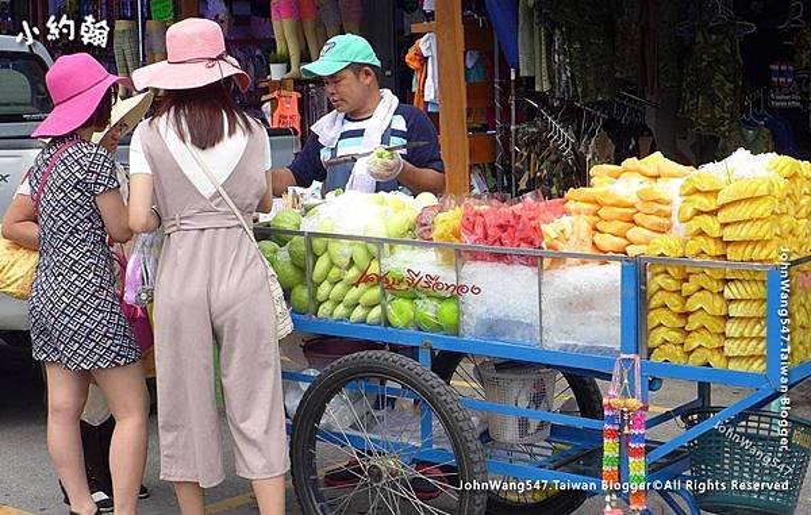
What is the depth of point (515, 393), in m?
4.367
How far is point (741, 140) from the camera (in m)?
8.133
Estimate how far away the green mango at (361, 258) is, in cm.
427.7
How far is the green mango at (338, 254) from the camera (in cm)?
432.8
